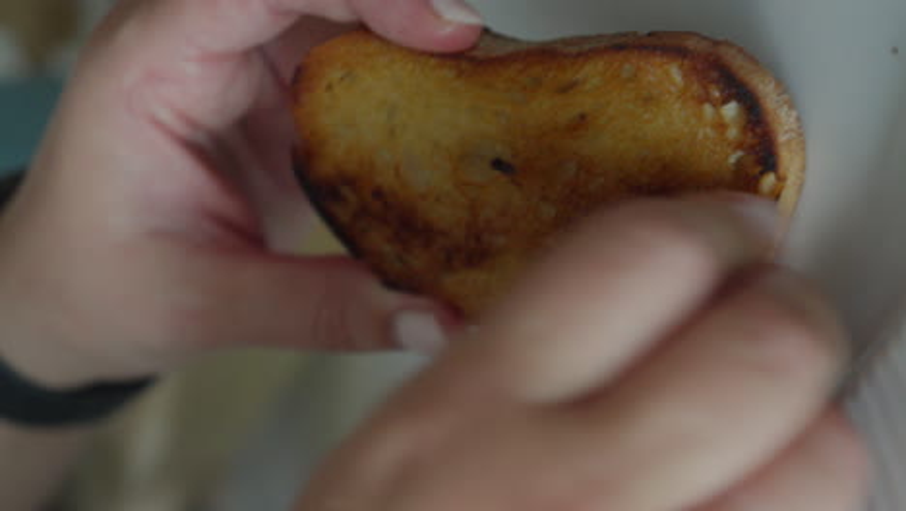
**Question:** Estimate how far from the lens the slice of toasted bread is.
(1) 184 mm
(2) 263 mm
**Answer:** (2) 263 mm

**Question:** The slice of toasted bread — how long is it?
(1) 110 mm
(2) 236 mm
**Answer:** (1) 110 mm

